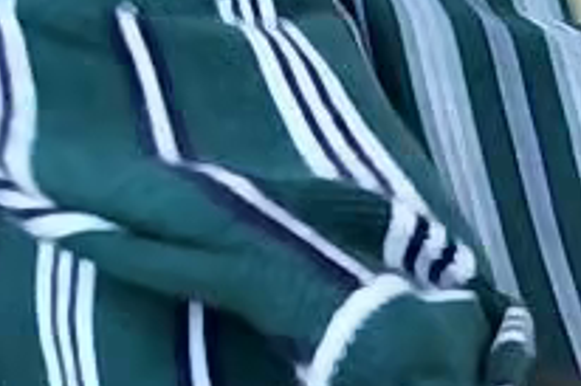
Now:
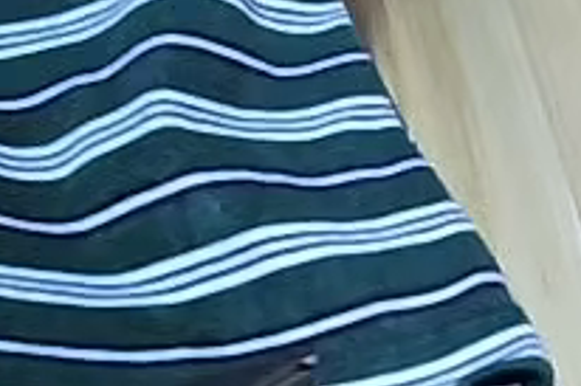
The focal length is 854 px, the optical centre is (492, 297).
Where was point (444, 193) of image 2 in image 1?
moved
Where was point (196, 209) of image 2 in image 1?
moved
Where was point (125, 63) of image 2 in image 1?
moved
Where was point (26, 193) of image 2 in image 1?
moved
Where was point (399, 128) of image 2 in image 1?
moved
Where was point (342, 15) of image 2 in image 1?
moved
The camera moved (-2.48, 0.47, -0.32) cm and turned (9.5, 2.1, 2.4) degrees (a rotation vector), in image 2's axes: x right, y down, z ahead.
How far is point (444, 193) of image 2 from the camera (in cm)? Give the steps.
Same point in image 1: it moved, so can't triangulate
Estimated depth ≈ 20.8 cm
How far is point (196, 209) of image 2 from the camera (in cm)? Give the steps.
Same point in image 1: it moved, so can't triangulate
Estimated depth ≈ 18.6 cm
